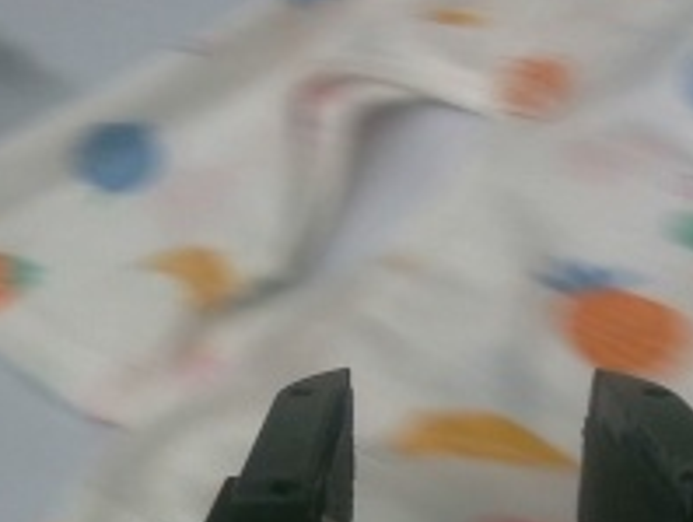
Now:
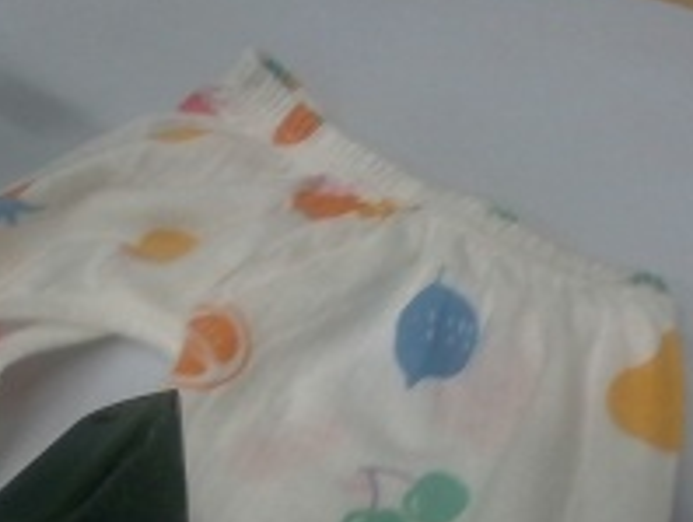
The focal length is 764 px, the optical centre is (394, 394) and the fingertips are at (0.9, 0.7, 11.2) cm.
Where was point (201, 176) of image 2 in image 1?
out of view
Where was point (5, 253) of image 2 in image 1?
[311, 33]
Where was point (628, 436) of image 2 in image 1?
out of view
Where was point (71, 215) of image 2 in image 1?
out of view
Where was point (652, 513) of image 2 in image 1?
out of view
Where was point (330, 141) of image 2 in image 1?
out of view
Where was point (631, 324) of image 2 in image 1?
out of view
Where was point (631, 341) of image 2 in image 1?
out of view
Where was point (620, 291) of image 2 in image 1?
out of view
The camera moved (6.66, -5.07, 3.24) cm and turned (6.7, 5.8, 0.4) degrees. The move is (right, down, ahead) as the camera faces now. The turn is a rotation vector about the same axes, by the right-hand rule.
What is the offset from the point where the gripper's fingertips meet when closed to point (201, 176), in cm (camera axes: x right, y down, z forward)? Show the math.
In image 1: out of view, so can't triangulate
Estimated depth ≈ 25.1 cm
Right of the camera = (x - centre x) · depth / focal length = (201 - 394) · 25.1 / 764 = -6.3 cm
Down from the camera = (y - centre y) · depth / focal length = (176 - 394) · 25.1 / 764 = -7.2 cm
Offset = (right, down, depth) - fingertips = (-6.3, -7.2, 25.1) - (0.9, 0.7, 11.2) = (-7.2, -7.9, 13.9) cm
Would closing now pinch that exact spot? no
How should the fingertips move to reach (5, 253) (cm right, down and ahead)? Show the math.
In image 1: (311, 33)
Lens distortion: small
With the camera's turn undone = (311, 33) rotated by (-6.7, -5.8, -0.4) degrees = (235, 133)
Parallax in x = 235 - 5 = 230 px
Pixels from centre = 235 - 394 = -159 px
Depth = (focal length · move right - pixels from centre · move ahead) / parallax = (764 · 6.66 - (-159) · 3.24) / 230 = (5088.24 - (-515.16)) / 230 = 5603.4 / 230 = 24.4 cm
Right of the camera = (x - centre x) · depth / focal length = (5 - 394) · 24.4 / 764 = -12.4 cm
Down from the camera = (y - centre y) · depth / focal length = (253 - 394) · 24.4 / 764 = -4.5 cm
Offset = (right, down, depth) - fingertips = (-12.4, -4.5, 24.4) - (0.9, 0.7, 11.2) = (-13.3, -5.2, 13.2) cm
Would closing now pinch that exact spot? no
